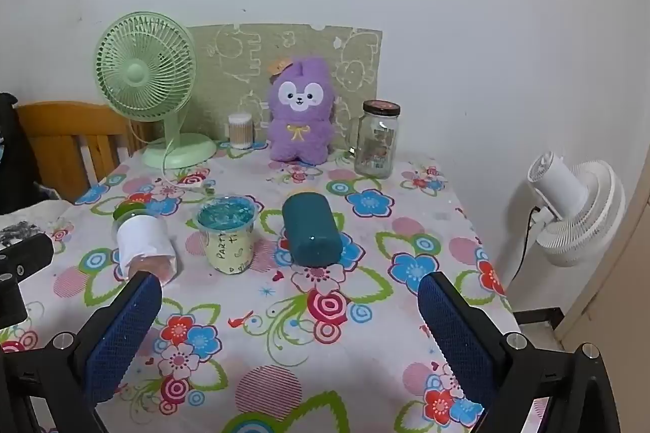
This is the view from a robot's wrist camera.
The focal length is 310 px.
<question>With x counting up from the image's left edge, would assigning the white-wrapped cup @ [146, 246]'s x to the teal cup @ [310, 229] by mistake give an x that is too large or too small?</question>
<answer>too small</answer>
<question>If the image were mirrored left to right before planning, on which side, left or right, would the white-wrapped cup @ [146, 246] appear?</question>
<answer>right</answer>
